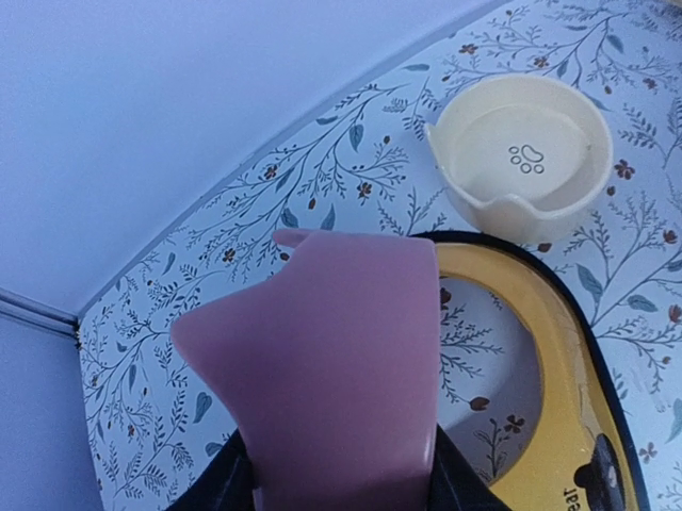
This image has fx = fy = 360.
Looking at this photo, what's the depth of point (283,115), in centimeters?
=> Point (283,115) sits about 37.0 centimeters away.
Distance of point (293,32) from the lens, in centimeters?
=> It's about 30.3 centimeters away.
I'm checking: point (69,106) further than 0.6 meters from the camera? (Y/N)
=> N
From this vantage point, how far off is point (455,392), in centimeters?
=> Roughly 20.8 centimeters from the viewpoint.
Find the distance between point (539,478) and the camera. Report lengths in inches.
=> The camera is 5.1 inches from point (539,478).
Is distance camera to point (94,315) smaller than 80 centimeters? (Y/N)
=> Y
